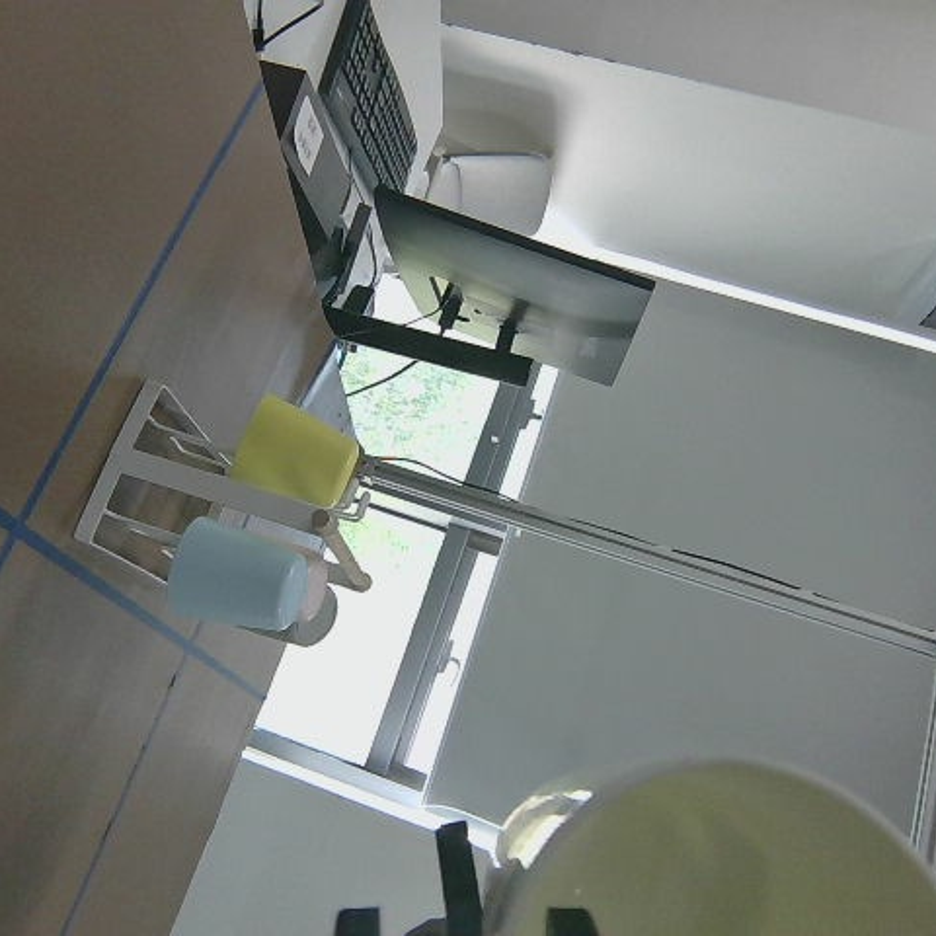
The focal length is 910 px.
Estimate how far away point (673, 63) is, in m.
2.112
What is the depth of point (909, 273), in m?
2.455
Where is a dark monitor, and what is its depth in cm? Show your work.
Location: (554, 307)
Opposite edges: (391, 253), (633, 336)
Span in pixels = √((633 − 391)² + (336 − 253)²) = 256 px
Physical span ≈ 31.2 cm
Distance = focal length × physical span / span in pixels = 910 × 31.2 / 256 = 110.9 cm
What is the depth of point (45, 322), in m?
0.548
